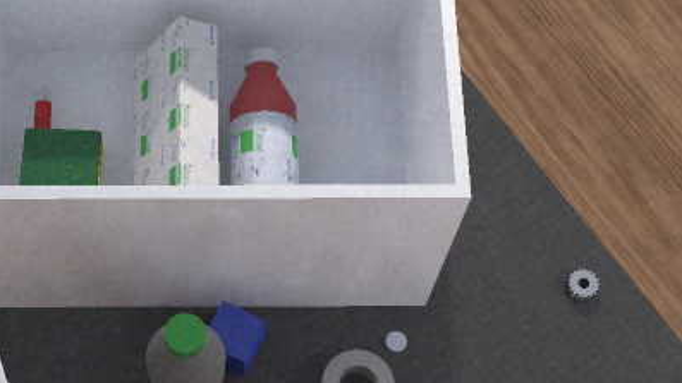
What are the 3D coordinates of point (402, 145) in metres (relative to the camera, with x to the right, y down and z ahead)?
(0.055, -0.041, 1.282)

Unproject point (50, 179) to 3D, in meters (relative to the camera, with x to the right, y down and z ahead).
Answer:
(-0.249, -0.011, 1.202)

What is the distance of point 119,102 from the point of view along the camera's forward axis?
1.275 meters

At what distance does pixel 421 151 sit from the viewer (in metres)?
1.178

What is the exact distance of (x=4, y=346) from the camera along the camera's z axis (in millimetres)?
1170

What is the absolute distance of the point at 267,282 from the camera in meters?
1.157

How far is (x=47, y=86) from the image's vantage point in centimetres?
127.5

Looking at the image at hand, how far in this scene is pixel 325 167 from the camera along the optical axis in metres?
1.266

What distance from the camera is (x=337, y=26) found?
1.280 m

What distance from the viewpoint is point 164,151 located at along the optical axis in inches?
46.47

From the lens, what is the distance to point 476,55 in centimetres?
225.8

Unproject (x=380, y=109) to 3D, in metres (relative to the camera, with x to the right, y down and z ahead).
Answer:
(0.035, -0.074, 1.296)
